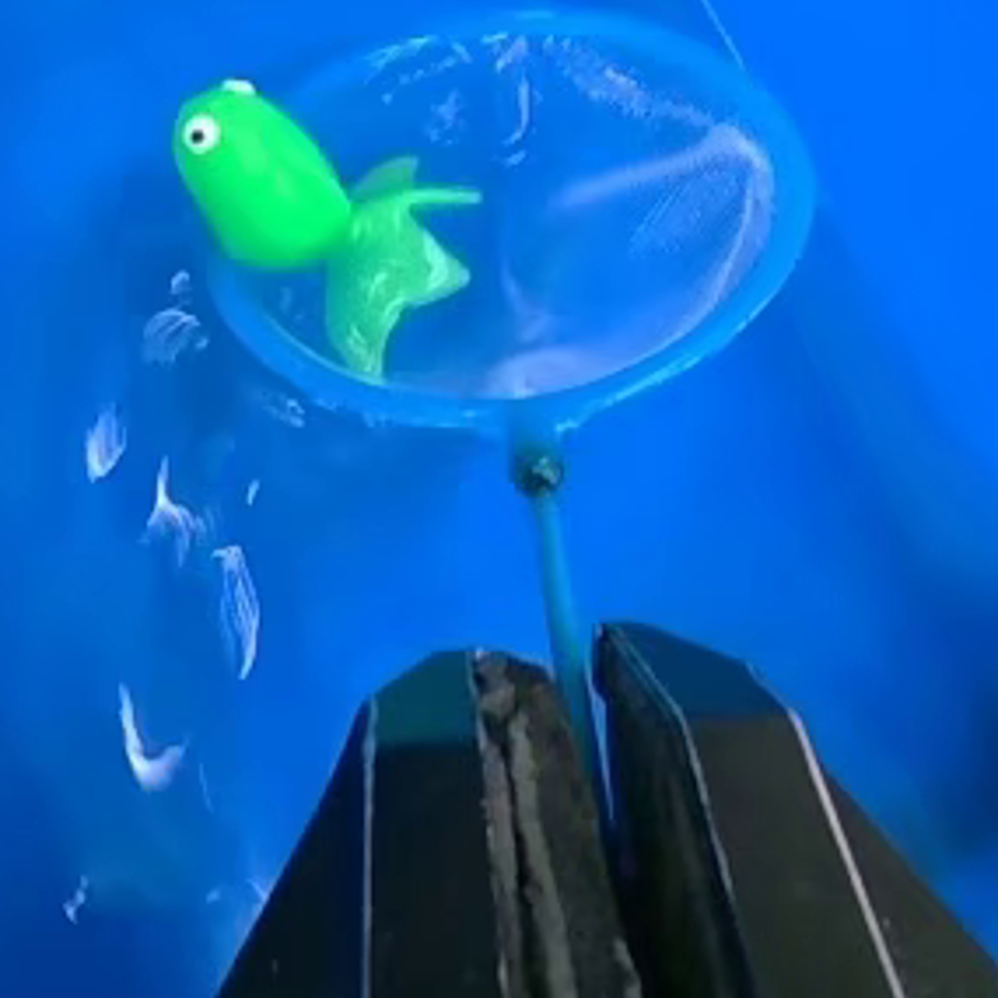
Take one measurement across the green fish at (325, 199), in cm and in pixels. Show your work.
Actual size ~ 3.7 cm
Opposite edges: (207, 91), (434, 299)
Apparent size = sqrt((434 - 207)**2 + (299 - 91)**2) = 308 px
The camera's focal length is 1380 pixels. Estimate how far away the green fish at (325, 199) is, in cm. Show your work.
Depth = focal length * actual size / apparent size = 1380 * 3.7 / 308 = 16.6 cm
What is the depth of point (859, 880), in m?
0.065
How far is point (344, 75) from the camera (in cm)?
18.3
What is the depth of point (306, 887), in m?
0.065
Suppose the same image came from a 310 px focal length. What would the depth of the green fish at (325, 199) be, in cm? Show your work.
Depth = focal length * actual size / apparent size = 310 * 3.7 / 308 = 3.7 cm
